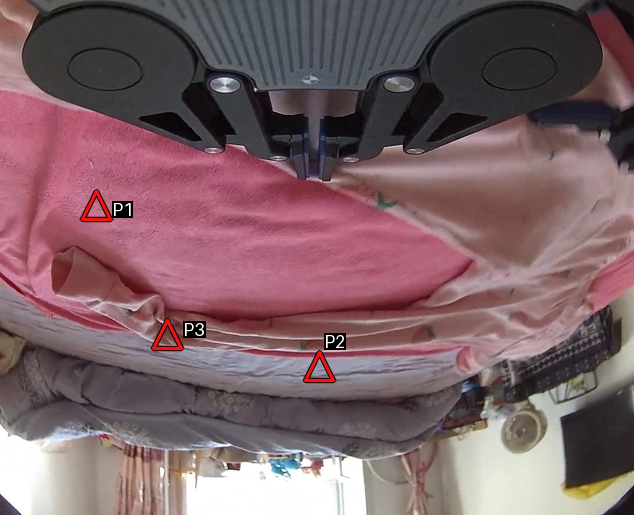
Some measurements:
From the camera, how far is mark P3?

0.349 m

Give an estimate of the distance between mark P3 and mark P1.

0.228 m

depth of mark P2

0.547 m

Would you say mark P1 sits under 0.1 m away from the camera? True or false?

false

